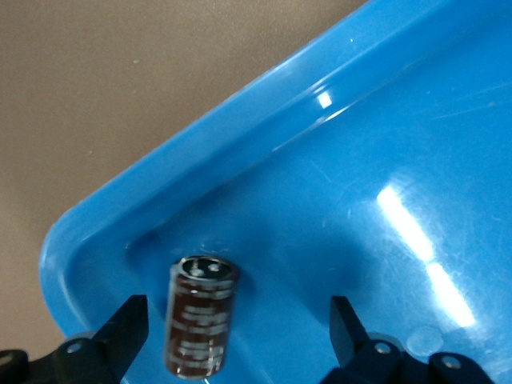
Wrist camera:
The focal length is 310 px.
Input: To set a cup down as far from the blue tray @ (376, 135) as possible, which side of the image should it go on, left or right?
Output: left
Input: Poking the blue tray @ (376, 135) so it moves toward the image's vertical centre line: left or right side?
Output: right
